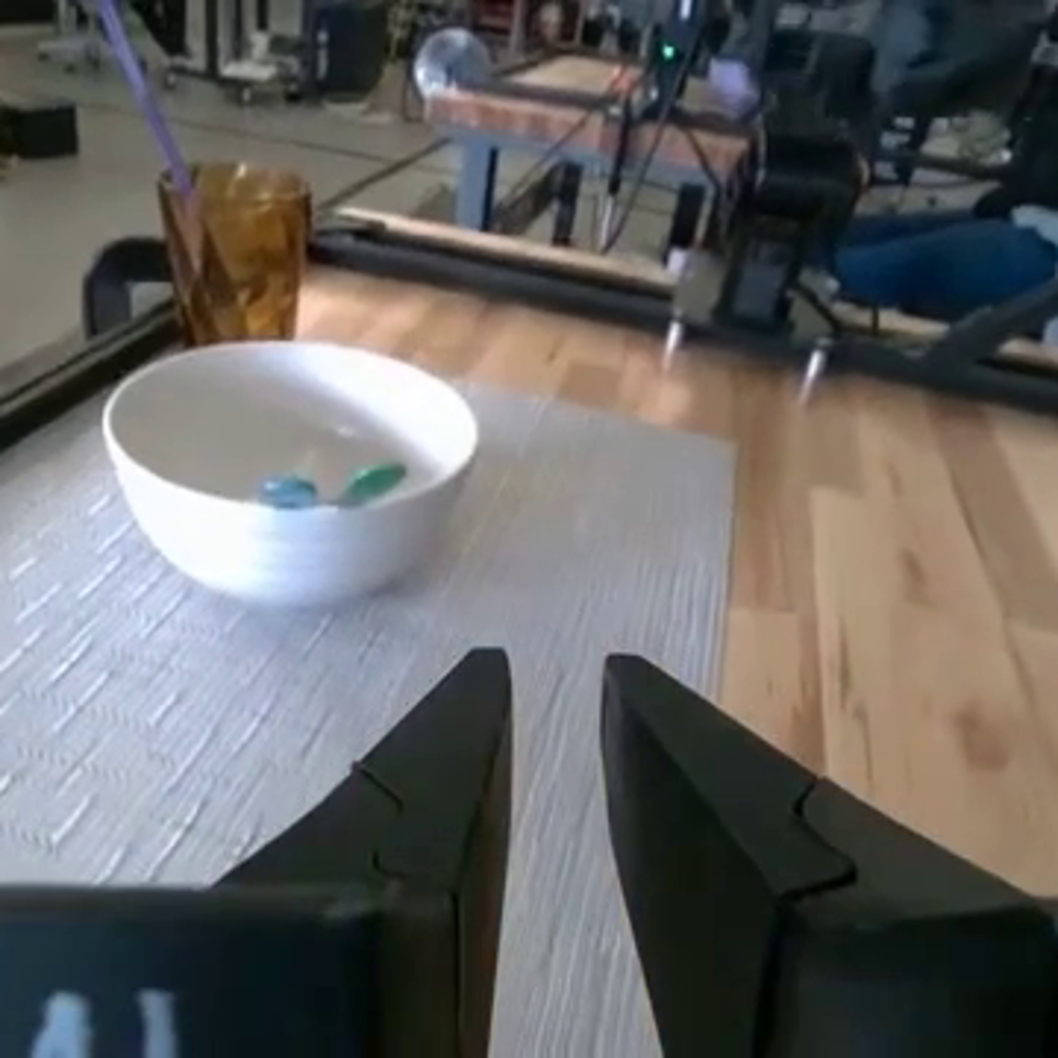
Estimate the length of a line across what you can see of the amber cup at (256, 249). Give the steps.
Actual size ≈ 8.3 cm
Edges: (169, 256), (307, 246)
Apparent size = sqrt((307 - 169)^2 + (256 - 246)^2) = 138 px
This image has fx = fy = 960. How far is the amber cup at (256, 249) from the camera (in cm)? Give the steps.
Distance from the camera = focal length * actual size / apparent size = 960 * 8.3 / 138 = 57.7 cm
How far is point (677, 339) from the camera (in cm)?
73.0
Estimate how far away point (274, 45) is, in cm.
477.3
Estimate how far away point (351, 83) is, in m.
4.981
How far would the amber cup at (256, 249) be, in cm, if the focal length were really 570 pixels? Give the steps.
Distance from the camera = focal length * actual size / apparent size = 570 * 8.3 / 138 = 34.3 cm
